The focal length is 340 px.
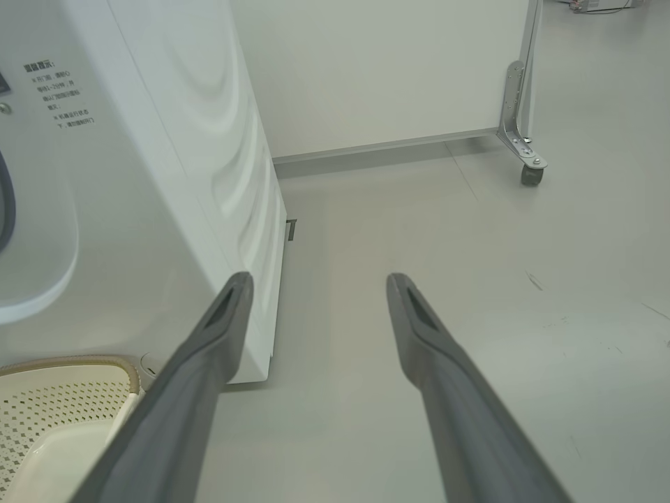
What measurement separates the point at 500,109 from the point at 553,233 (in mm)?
333

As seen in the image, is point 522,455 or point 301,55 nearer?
point 522,455

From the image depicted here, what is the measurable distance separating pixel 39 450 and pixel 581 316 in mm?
806

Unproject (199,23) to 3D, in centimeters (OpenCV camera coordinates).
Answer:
(-14.7, -24.8, 35.3)

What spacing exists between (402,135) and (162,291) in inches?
27.54

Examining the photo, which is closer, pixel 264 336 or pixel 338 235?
pixel 264 336

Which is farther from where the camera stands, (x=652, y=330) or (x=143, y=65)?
(x=652, y=330)

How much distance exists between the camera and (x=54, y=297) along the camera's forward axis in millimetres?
326

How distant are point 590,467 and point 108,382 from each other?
56.8 cm

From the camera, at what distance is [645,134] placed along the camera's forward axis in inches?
34.00

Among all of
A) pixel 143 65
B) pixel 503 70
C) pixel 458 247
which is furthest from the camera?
pixel 503 70

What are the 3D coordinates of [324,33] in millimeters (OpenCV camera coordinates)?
(-21, -439, 683)

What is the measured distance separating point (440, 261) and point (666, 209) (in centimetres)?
44.4

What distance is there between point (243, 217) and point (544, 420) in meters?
0.448

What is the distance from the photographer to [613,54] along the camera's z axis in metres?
1.306

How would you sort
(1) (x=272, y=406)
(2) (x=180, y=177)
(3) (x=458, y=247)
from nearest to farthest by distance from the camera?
(2) (x=180, y=177) → (1) (x=272, y=406) → (3) (x=458, y=247)

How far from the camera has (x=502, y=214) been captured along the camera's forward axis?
0.719 metres

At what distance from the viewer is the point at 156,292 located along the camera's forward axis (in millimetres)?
329

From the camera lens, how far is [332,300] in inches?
23.53

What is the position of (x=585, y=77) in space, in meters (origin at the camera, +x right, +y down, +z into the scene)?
(0.830, -0.575, 1.168)

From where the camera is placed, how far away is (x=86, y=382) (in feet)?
1.324

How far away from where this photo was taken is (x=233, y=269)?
0.387m

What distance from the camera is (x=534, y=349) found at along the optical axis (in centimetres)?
49.9
